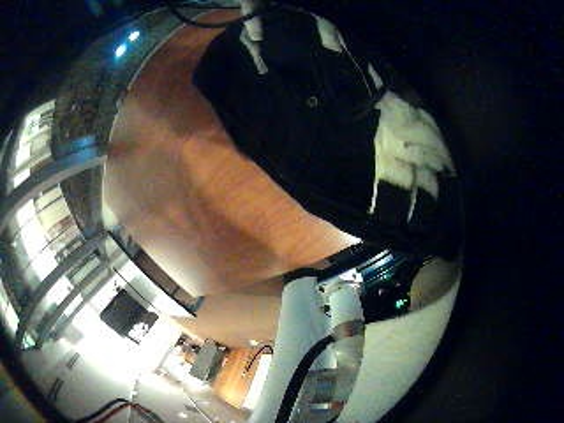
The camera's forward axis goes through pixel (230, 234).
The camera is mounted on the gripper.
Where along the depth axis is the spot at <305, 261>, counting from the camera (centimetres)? ~25.4 centimetres
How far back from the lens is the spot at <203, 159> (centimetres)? ~21.7 centimetres
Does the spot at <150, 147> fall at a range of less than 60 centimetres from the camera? Yes
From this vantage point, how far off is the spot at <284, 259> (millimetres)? ~272 millimetres
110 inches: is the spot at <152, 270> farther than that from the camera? No
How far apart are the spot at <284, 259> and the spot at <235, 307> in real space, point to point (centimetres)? ~216.9 centimetres
